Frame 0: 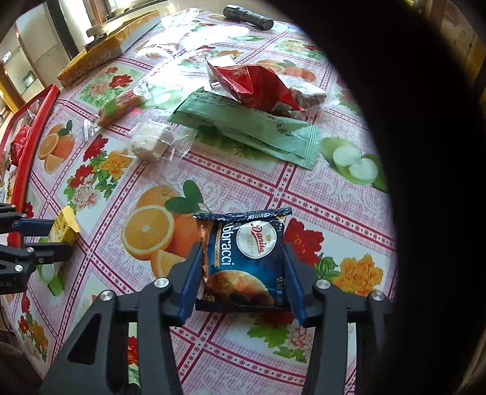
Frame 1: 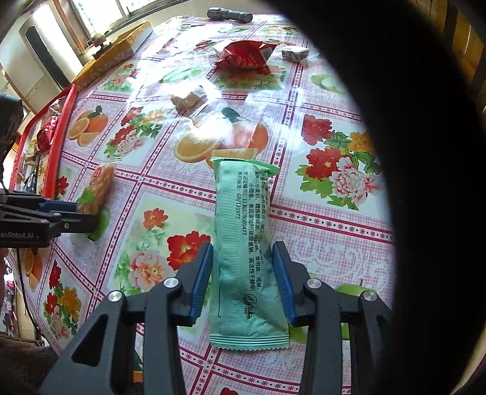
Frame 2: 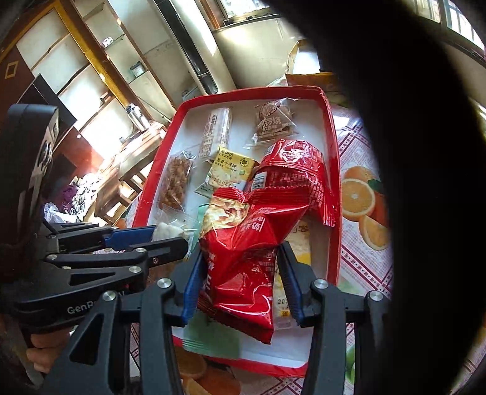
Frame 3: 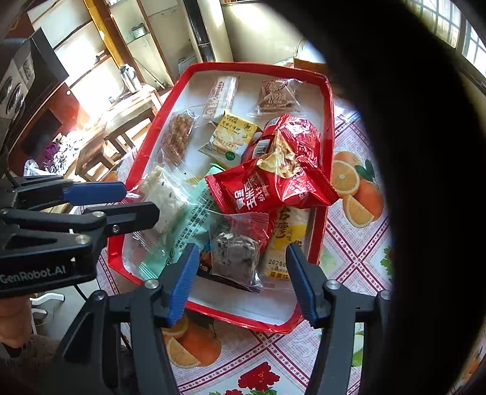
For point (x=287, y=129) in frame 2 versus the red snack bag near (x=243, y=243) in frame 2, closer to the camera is the red snack bag near (x=243, y=243) in frame 2.
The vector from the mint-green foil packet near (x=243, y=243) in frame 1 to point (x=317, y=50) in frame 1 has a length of 13.2 in.
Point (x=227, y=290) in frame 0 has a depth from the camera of 3.9 in.
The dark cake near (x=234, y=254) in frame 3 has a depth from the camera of 5.2 in.
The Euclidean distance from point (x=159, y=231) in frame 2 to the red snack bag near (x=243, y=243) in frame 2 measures 3.8 in.
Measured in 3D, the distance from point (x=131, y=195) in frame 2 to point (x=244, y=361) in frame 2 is 50.5 in.
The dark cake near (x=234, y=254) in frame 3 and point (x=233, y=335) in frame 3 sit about 3.8 in from each other.
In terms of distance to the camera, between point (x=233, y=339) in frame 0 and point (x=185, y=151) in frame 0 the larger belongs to point (x=185, y=151) in frame 0.
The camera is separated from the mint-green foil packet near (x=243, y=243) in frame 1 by 4.1 in.
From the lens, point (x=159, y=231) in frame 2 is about 6.1 in away.
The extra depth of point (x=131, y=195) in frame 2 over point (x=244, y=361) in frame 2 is 40.6 in.
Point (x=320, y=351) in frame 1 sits 1.6 in from the camera.
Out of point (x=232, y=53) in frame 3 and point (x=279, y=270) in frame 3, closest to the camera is point (x=279, y=270) in frame 3.
